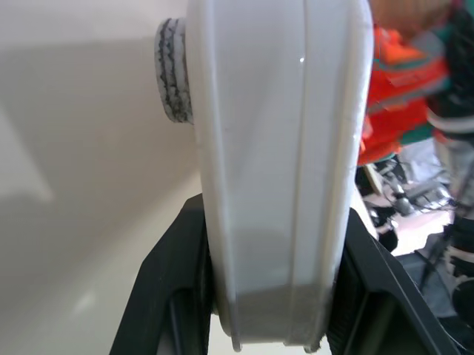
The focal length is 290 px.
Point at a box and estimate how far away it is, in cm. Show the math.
Position in the image: (281, 163)
Edge pixels: (201, 174), (354, 174)
Apparent size = 354 - 201 = 153 px
Actual size: about 3.0 cm
Distance = focal length * actual size / apparent size = 290 * 3.0 / 153 = 5.7 cm
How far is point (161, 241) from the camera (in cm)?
6.6
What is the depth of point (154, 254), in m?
0.063
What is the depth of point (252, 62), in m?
0.055
